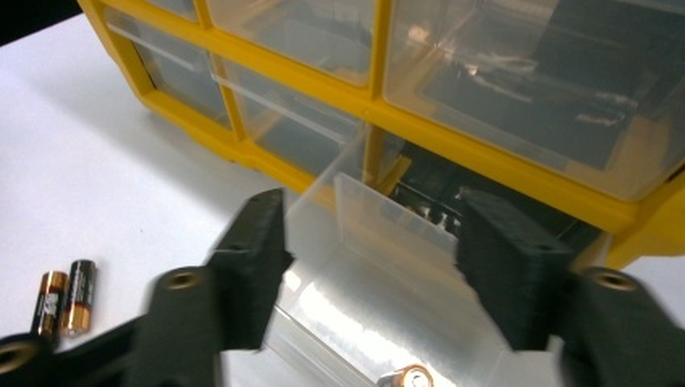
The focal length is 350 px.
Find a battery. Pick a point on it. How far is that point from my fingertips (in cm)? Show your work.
Where the fingertips would meet: at (369, 213), depth ≈ 11.2 cm
Battery: at (84, 270), depth ≈ 23.5 cm
Forward = object depth - fingertip depth = 23.5 - 11.2 = 12.3 cm
Right of the fingertips ≈ -18.2 cm
Down from the fingertips ≈ 4.5 cm
Distance = √(forward² + right² + down²) = √(12.3² + (-18.2)² + 4.5²) = 22.4 cm
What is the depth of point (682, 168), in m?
0.115
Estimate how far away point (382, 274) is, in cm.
24.0
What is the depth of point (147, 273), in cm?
24.5
